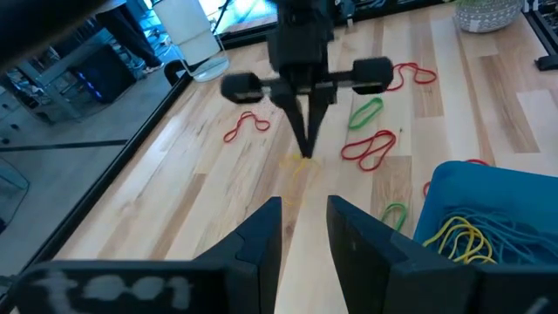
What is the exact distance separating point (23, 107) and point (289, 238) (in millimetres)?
4723

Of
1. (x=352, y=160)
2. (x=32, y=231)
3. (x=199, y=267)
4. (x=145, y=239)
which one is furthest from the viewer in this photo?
(x=32, y=231)

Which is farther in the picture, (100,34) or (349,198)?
(100,34)

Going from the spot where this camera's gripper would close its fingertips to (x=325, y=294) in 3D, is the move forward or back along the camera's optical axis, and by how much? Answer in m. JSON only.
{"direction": "forward", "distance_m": 0.178}

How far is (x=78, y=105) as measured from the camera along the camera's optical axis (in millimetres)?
3278

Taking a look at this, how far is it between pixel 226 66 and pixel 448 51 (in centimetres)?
50.6

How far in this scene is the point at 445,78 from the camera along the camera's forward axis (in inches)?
17.51

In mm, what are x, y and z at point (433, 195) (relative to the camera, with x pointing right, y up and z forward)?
(147, -34, 270)

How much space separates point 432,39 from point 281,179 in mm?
399

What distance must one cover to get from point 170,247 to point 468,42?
59.1cm

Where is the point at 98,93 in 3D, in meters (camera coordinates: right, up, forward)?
(-2.027, 0.738, 3.120)

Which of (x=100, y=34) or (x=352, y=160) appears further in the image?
(x=100, y=34)

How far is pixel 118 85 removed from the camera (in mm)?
3264

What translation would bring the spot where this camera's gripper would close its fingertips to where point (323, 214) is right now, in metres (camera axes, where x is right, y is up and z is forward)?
(0.043, -0.048, 0.242)

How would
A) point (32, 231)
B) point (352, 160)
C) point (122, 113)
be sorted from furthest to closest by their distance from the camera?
1. point (122, 113)
2. point (32, 231)
3. point (352, 160)

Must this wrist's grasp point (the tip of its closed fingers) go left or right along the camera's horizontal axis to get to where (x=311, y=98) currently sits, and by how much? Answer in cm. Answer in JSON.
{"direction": "right", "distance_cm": 2.4}

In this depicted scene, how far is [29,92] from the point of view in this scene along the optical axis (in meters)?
3.11

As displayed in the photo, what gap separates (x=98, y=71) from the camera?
10.047 feet

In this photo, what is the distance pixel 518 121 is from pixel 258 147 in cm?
36.0

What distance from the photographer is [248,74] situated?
1.039ft

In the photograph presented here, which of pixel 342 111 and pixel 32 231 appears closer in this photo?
pixel 342 111

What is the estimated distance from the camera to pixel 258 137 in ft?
1.64

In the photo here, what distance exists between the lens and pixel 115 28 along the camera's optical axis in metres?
3.16

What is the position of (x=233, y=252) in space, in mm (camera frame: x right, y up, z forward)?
(-11, -21, 64)

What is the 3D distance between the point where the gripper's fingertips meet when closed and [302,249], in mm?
237

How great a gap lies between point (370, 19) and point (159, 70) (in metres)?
3.33

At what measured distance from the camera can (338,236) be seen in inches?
3.55
